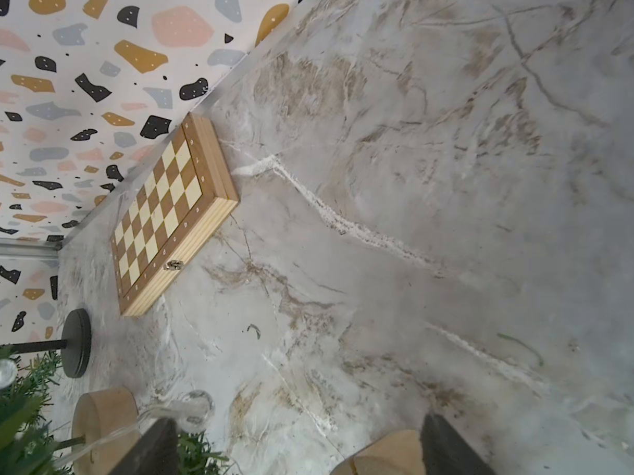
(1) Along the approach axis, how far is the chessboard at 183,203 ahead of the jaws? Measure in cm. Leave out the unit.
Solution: 29.9
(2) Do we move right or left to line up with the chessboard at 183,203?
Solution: left
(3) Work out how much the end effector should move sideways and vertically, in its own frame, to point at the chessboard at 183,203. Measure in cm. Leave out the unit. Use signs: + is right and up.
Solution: -13.2, -5.6
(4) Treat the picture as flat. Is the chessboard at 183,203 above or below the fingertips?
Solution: above
